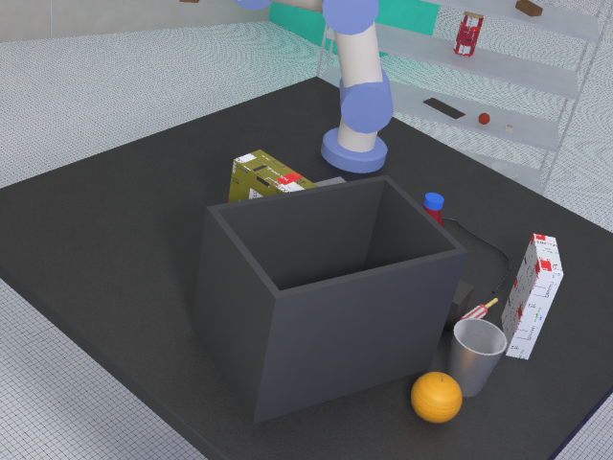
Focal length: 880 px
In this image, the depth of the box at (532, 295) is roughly 4.2 feet.
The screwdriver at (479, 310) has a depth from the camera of 4.6 feet.
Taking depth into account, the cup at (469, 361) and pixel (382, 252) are 0.7 feet apart.
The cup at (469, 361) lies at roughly 4.0 feet from the camera.
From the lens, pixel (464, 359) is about 4.0 feet away.
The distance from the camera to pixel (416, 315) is 4.0 feet.
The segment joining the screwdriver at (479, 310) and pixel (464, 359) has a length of 0.6 feet.
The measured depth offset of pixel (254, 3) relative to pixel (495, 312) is 1.1 feet.
